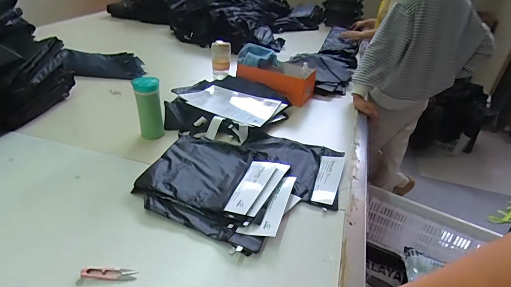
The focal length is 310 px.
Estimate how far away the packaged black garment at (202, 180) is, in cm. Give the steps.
Edges: (139, 177), (256, 215)
True size ≈ 33.1 cm
Size in the image = √((256 - 139)² + (215 - 177)²) = 123 px
Distance = focal length × true size / size in the image = 310 × 33.1 / 123 = 83.4 cm
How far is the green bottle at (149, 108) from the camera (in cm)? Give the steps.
Edges: (144, 76), (156, 139)
True size ≈ 20.0 cm
Size in the image = √((156 - 144)² + (139 - 76)²) = 64 px
Distance = focal length × true size / size in the image = 310 × 20.0 / 64 = 96.9 cm
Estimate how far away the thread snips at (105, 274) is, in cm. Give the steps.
Edges: (80, 271), (136, 274)
True size ≈ 10.8 cm
Size in the image = √((136 - 80)² + (274 - 271)²) = 56 px
Distance = focal length × true size / size in the image = 310 × 10.8 / 56 = 59.8 cm
